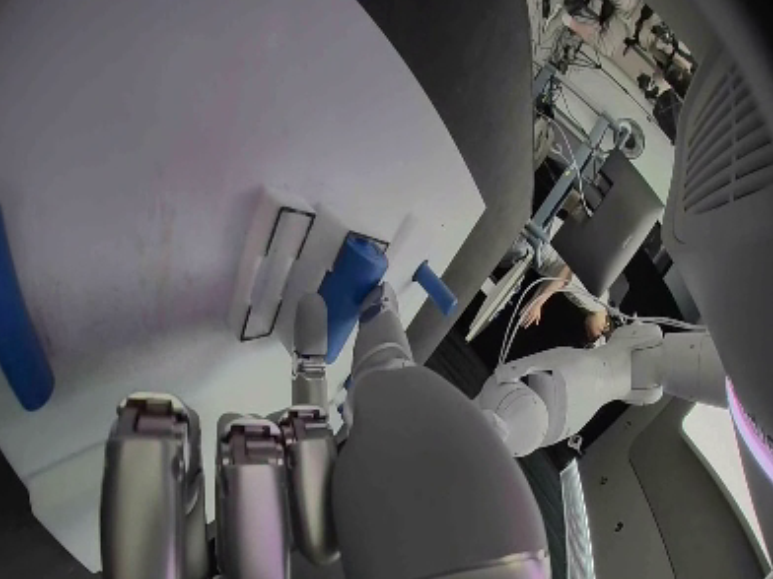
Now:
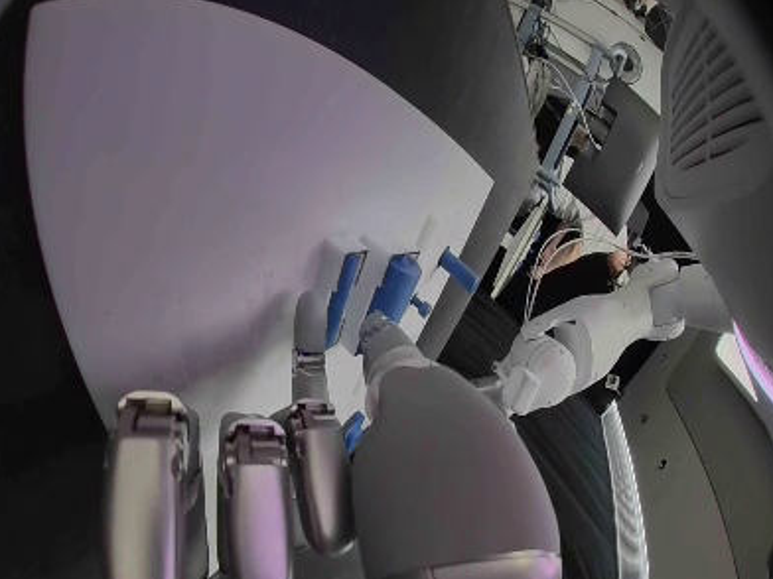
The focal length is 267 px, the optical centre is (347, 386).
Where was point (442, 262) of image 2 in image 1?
[419, 277]
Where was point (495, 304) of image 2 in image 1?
[469, 348]
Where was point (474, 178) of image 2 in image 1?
[466, 193]
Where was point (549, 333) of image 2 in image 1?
[523, 380]
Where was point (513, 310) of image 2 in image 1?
[486, 357]
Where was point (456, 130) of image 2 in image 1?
[452, 123]
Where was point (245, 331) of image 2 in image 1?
[137, 283]
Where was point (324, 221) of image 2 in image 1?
[261, 160]
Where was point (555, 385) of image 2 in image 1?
[525, 434]
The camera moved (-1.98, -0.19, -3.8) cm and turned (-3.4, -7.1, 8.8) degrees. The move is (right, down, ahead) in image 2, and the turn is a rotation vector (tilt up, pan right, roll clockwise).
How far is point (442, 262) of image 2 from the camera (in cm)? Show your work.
Same point in image 1: (419, 277)
Lens distortion: too large to triangulate
Estimated depth ~ 25.3 cm
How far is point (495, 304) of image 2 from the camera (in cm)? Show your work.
Same point in image 1: (469, 348)
Lens distortion: too large to triangulate
Estimated depth ~ 223.4 cm
